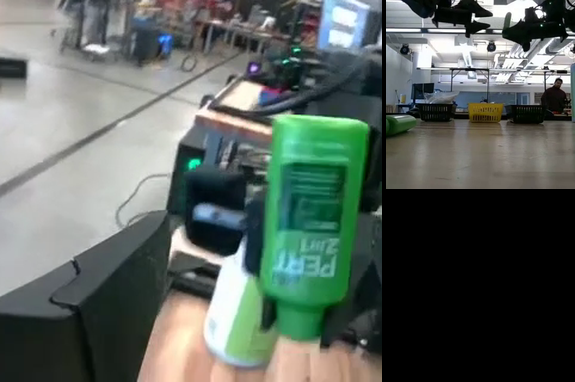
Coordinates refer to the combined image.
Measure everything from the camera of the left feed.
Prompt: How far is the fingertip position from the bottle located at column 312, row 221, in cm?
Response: Roughly 6.0 cm.

